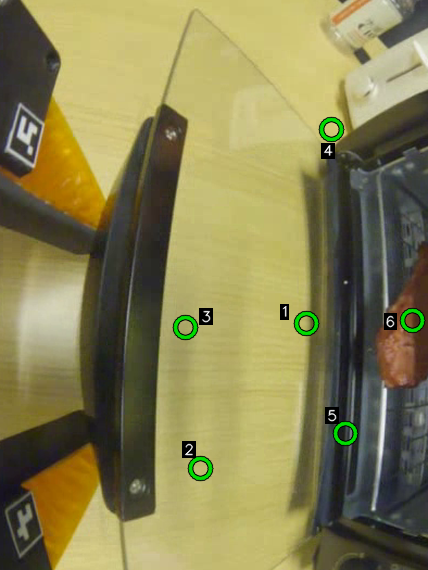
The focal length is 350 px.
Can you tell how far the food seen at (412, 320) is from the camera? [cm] approx. 18.9 centimetres
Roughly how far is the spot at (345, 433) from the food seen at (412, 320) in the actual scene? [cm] approx. 8.9 centimetres
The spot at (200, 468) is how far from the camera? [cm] approx. 17.2 centimetres
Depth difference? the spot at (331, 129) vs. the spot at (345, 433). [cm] approx. 10.4 centimetres
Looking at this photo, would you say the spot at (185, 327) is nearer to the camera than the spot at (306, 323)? yes
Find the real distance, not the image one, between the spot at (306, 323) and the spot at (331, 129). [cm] approx. 19.8 centimetres
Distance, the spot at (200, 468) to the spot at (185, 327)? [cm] approx. 7.8 centimetres
